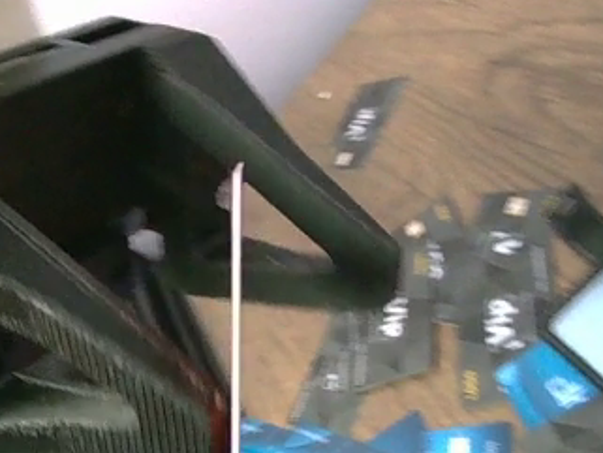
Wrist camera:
> I wonder if the spot at pixel (158, 388) is further away from the camera than the spot at pixel (587, 337).
no
> Range to the spot at pixel (547, 162)? Reply in plain English.
43.0 centimeters, roughly.
> Please tell me the depth of the spot at pixel (98, 410) as seen from the camera. Reply in plain English.
Roughly 12.6 centimeters from the viewpoint.
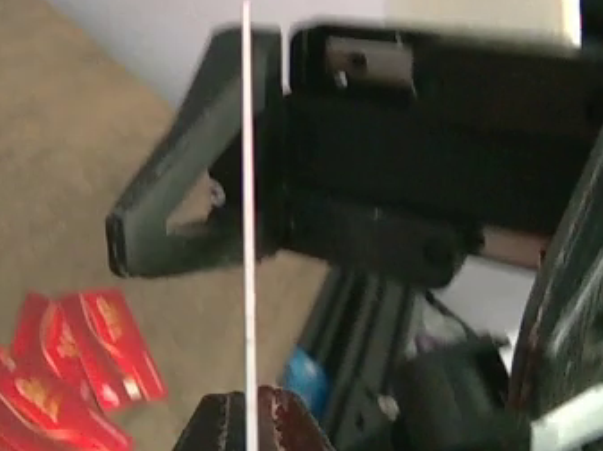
> I wonder if the spot at pixel (473, 344) is further away from the camera than the spot at pixel (179, 262).
yes
> Range to the spot at pixel (371, 187)? Reply in plain English.
19.2 centimeters, roughly.
> Please tell me the depth of the spot at pixel (578, 79) as seen from the camera. Reply in plain English.
Roughly 15.5 centimeters from the viewpoint.
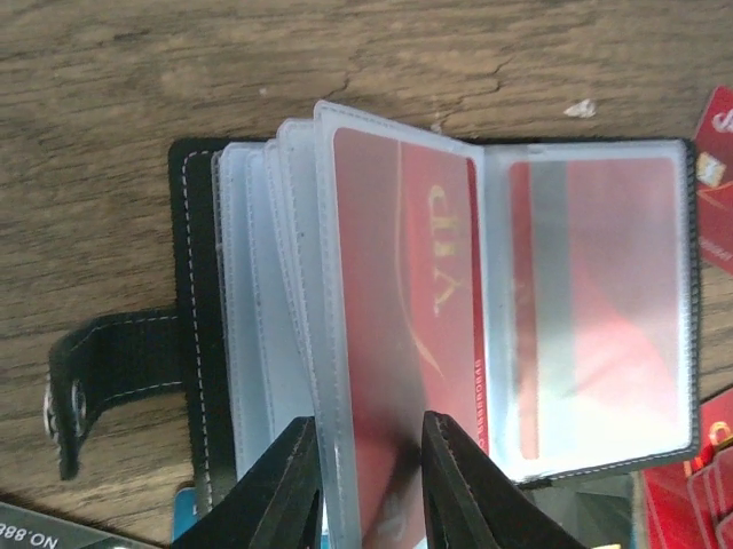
> Range to the spot at pixel (18, 323)? Reply in plain English.
10.6 centimeters, roughly.
> Please tell me the depth of the spot at pixel (102, 476) as seen from the camera. Reply in plain English.
Roughly 11.2 centimeters from the viewpoint.
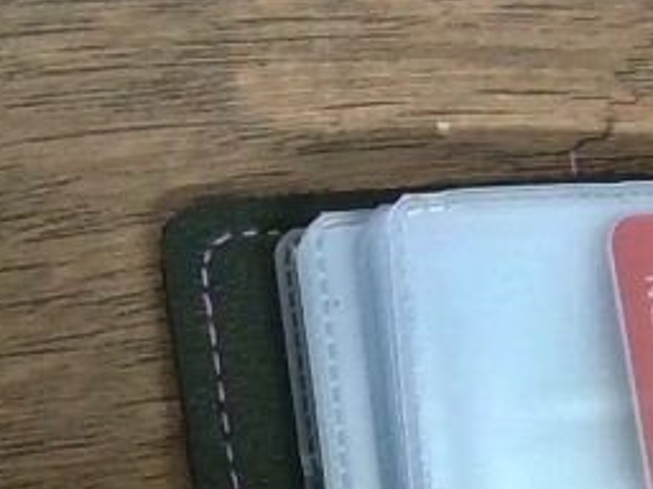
> Range to the spot at pixel (483, 64)? Reply in plain English.
11.9 centimeters, roughly.
> Please tell me the depth of the spot at pixel (547, 306) as seen from the camera. Reply in plain English.
Roughly 10.1 centimeters from the viewpoint.
